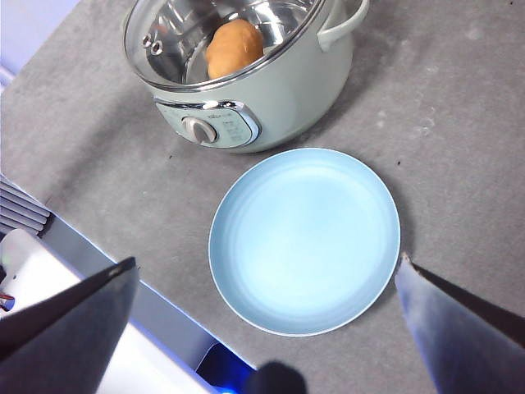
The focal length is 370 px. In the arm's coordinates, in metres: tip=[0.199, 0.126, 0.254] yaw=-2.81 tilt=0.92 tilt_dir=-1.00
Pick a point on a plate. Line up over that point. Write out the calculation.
Plate: at (305, 240)
Spot straight below the gripper: (346, 352)
Gap right in the picture ≈ -0.032 m
Gap up in the picture ≈ 0.110 m
Picture right, in the arm's axes = (cos(yaw), sin(yaw)) = (cos(-2.81), sin(-2.81)) = (-0.946, -0.326)
Picture up, in the arm's axes = (-sin(yaw), cos(yaw)) = (0.326, -0.946)
Move = gap right × picture right + gap up × picture up = -0.032 × (-0.946, -0.326) + 0.110 × (0.326, -0.946) = (0.066, -0.094) m
Goal = tip + move = (0.199, 0.126) + (0.066, -0.094) = (0.265, 0.032) m
Distance to move = √(0.066² + (-0.094)²) = 0.115 m
Lined up to begin with (within 0.02 m)? 0.115 ≥ 0.02, so no
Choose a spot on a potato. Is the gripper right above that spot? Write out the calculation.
Potato: at (235, 46)
Spot straight below the gripper: (346, 352)
Gap right in the picture ≈ -0.079 m
Gap up in the picture ≈ 0.298 m
Picture right, in the arm's axes = (cos(yaw), sin(yaw)) = (cos(-2.81), sin(-2.81)) = (-0.946, -0.326)
Picture up, in the arm's axes = (-sin(yaw), cos(yaw)) = (0.326, -0.946)
Move = gap right × picture right + gap up × picture up = -0.079 × (-0.946, -0.326) + 0.298 × (0.326, -0.946) = (0.172, -0.256) m
Goal = tip + move = (0.199, 0.126) + (0.172, -0.256) = (0.371, -0.130) m
Distance to move = √(0.172² + (-0.256)²) = 0.308 m
Lined up (within 0.02 m)? 0.308 ≥ 0.02, so no
